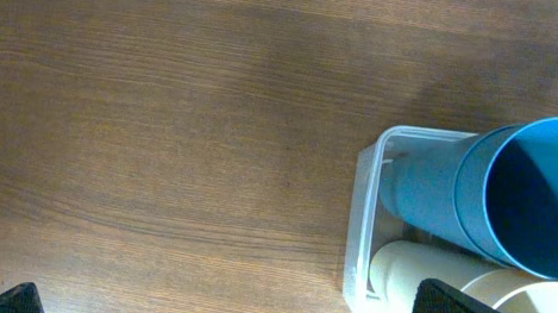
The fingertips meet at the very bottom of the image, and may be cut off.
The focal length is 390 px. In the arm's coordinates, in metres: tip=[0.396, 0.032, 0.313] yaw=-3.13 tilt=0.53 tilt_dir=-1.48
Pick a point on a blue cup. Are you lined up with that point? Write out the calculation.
Blue cup: at (506, 189)
Going straight down, the gripper lands at: (244, 219)
Error right in the image ≈ 0.204 m
Error up in the image ≈ 0.033 m
Image right, in the arm's axes = (cos(yaw), sin(yaw)) = (cos(-3.13), sin(-3.13)) = (-1.000, -0.012)
Image up, in the arm's axes = (-sin(yaw), cos(yaw)) = (0.012, -1.000)
Move = error right × image right + error up × image up = 0.204 × (-1.000, -0.012) + 0.033 × (0.012, -1.000) = (-0.204, -0.035) m
New position = tip + move = (0.396, 0.032) + (-0.204, -0.035) = (0.192, -0.003) m
Length of the move = √((-0.204)² + (-0.035)²) = 0.207 m
Lined up (within 0.02 m)? 0.207 ≥ 0.02, so no
